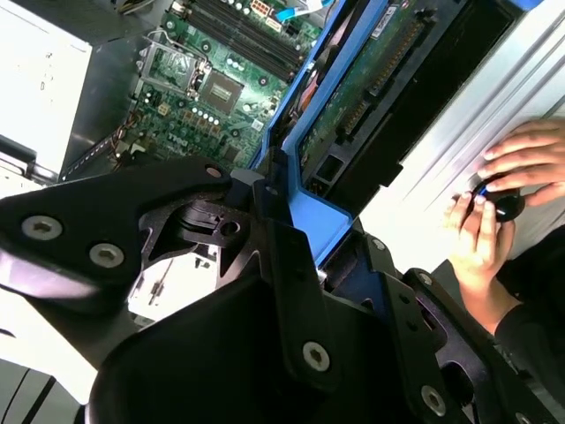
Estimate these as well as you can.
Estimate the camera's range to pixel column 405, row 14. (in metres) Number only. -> 0.12
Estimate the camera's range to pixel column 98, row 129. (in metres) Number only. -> 0.37
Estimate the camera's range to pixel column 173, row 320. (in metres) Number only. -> 0.07
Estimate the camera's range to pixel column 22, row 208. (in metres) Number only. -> 0.07
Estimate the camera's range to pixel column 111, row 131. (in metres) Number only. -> 0.42
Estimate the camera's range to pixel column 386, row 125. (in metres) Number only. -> 0.12
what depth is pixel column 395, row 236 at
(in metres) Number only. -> 0.55
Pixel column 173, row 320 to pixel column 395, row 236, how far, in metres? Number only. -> 0.53
